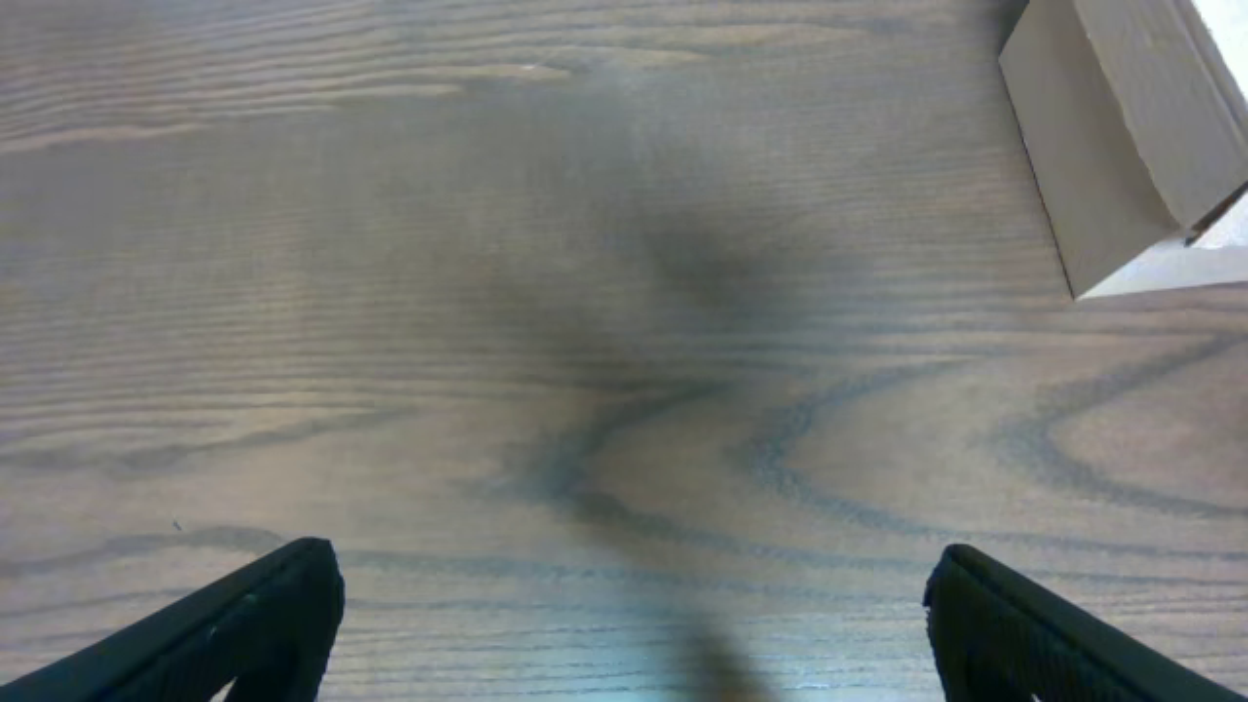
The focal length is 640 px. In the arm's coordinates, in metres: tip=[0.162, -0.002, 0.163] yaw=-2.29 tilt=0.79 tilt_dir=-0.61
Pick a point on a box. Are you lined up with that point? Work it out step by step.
Box: at (1124, 69)
Spot straight below the gripper: (674, 570)
Offset right in the image: about 0.168 m
Offset up in the image: about 0.170 m
Image right, in the arm's axes = (cos(yaw), sin(yaw)) = (cos(-2.29), sin(-2.29)) = (-0.659, -0.752)
Image up, in the arm's axes = (-sin(yaw), cos(yaw)) = (0.752, -0.659)
Move = offset right * image right + offset up * image up = 0.168 * (-0.659, -0.752) + 0.170 * (0.752, -0.659) = (0.017, -0.238) m
Goal = tip + move = (0.162, -0.002) + (0.017, -0.238) = (0.179, -0.240) m
Distance to move = sqrt(0.017^2 + (-0.238)^2) = 0.239 m
Lined up (within 0.02 m)? 0.239 >= 0.02, so no
